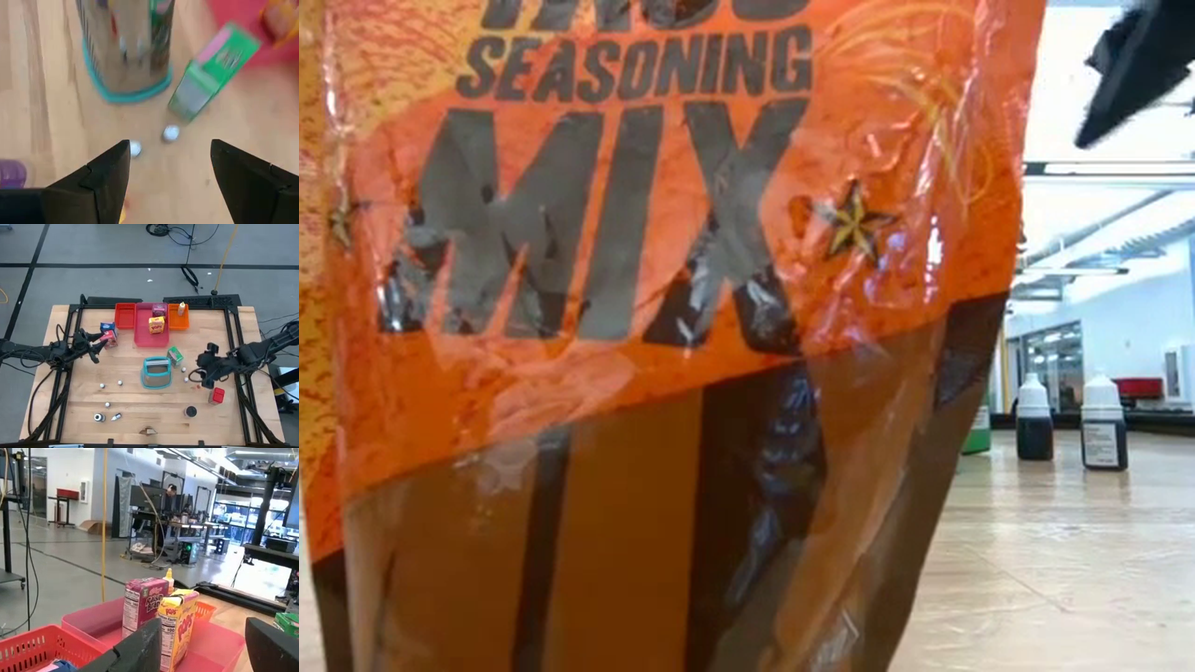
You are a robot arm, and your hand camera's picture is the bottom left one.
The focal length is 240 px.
**Question:** How much should the claw move across and up or down to aim at the pink tray @ (225, 652)?
(A) right by 7.0 cm; up by 20.4 cm (B) left by 7.0 cm; down by 20.4 cm (C) left by 7.0 cm; up by 20.4 cm (D) right by 7.0 cm; down by 20.4 cm
**Answer:** D

**Question:** What advance is still needed to bring the fingertips level with the pink tray @ (225, 652)?
(A) 26.3 cm (B) 57.6 cm (C) 126.1 cm (D) 276.0 cm
**Answer:** A

